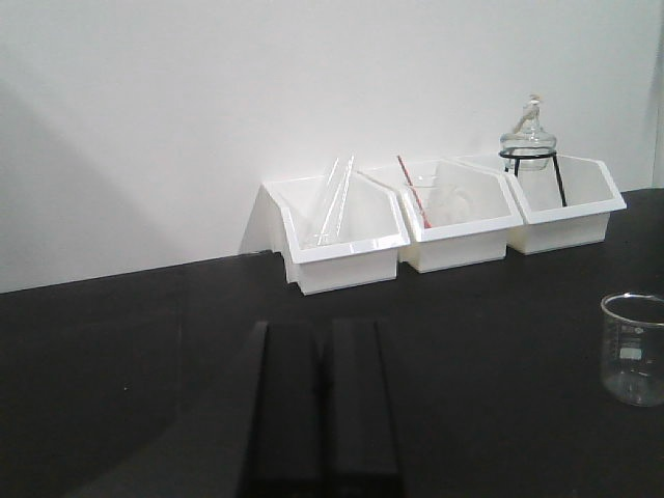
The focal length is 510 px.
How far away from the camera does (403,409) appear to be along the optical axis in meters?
0.09

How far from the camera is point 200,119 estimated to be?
0.76 meters

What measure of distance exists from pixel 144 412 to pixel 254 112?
0.47 meters

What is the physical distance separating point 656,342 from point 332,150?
1.767 feet

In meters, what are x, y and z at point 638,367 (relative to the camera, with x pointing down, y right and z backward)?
(0.108, 0.242, -0.391)

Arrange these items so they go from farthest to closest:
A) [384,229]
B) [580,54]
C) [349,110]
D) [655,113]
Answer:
[655,113] → [580,54] → [349,110] → [384,229]

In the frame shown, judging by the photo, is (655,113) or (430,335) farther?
(655,113)

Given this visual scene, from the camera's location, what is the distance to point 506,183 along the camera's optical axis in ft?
2.29

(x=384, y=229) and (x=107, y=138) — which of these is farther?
(x=107, y=138)

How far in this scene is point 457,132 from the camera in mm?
866

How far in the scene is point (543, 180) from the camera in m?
0.81

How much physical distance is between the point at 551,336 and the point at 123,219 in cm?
59.4

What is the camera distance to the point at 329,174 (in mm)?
825

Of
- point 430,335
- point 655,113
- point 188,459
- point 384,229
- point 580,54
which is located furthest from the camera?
point 655,113

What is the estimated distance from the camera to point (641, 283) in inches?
23.45

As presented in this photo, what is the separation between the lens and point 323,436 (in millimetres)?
81

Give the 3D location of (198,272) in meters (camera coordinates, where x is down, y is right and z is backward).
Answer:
(0.069, -0.180, -0.760)

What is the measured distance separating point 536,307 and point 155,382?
40.5cm

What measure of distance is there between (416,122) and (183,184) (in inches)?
15.25

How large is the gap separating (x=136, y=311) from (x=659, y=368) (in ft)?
1.81

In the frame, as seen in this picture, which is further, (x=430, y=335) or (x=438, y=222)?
(x=438, y=222)

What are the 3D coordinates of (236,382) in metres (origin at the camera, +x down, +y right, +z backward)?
(0.028, -0.015, -0.092)

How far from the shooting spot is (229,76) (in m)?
0.75
